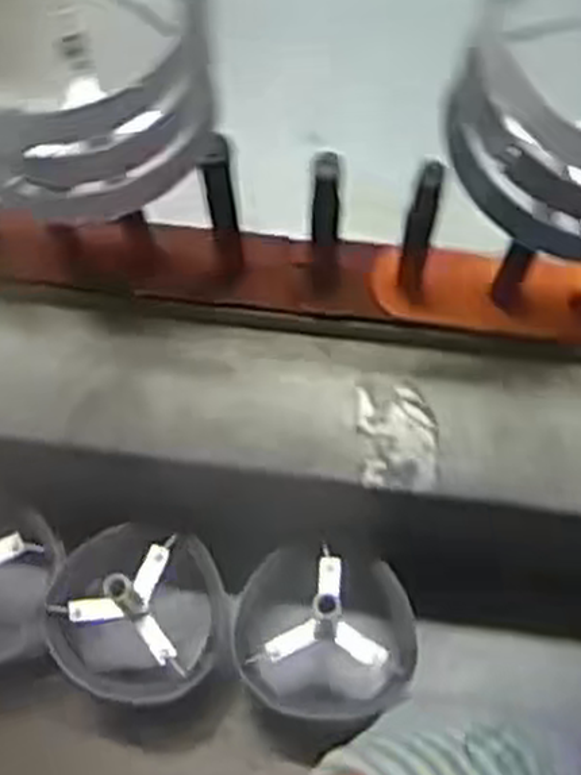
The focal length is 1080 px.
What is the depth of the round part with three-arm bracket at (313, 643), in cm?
70.4
